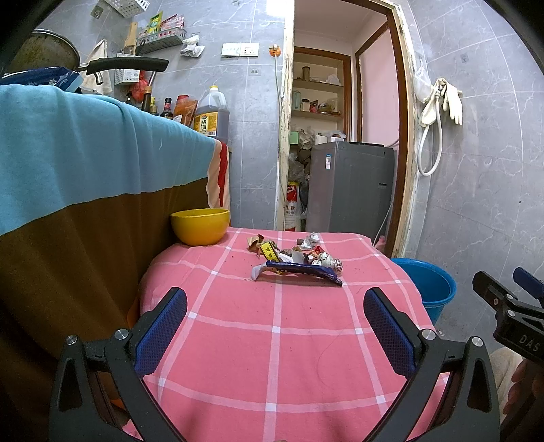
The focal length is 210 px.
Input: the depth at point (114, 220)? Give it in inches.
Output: Close to 7.1in.
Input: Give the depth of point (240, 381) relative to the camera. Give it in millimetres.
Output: It's roughly 156mm from the lens.
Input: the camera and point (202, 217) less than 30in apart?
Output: yes
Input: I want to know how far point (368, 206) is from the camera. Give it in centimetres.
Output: About 131.9cm from the camera.
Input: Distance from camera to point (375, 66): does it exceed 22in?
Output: yes
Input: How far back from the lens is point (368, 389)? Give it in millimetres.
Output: Maybe 141mm.
